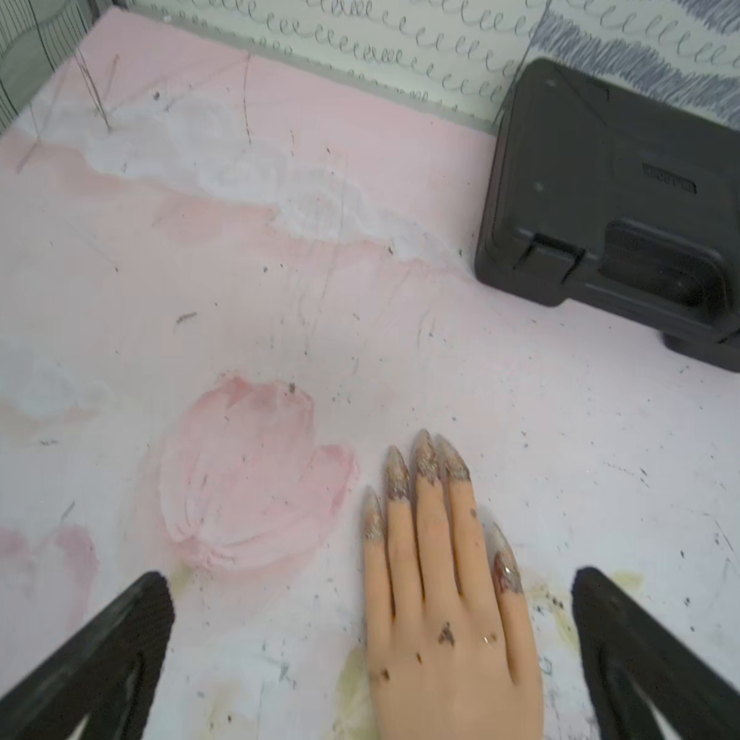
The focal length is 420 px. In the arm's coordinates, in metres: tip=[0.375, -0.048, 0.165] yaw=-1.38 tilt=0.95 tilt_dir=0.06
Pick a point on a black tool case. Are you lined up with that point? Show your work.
Black tool case: pixel (640, 217)
Where the gripper would land, going straight down: (322, 589)
Offset right in the image ≈ 0.201 m
Offset up in the image ≈ 0.210 m
Image right, in the arm's axes = (cos(yaw), sin(yaw)) = (cos(-1.38), sin(-1.38)) = (0.190, -0.982)
Image up, in the arm's axes = (-sin(yaw), cos(yaw)) = (0.982, 0.190)
Move = offset right × image right + offset up × image up = 0.201 × (0.190, -0.982) + 0.210 × (0.982, 0.190) = (0.244, -0.157) m
Target = tip + move = (0.375, -0.048) + (0.244, -0.157) = (0.619, -0.205) m
Distance to move = √(0.244² + (-0.157)²) = 0.290 m
Lined up (within 0.02 m)? 0.290 ≥ 0.02, so no
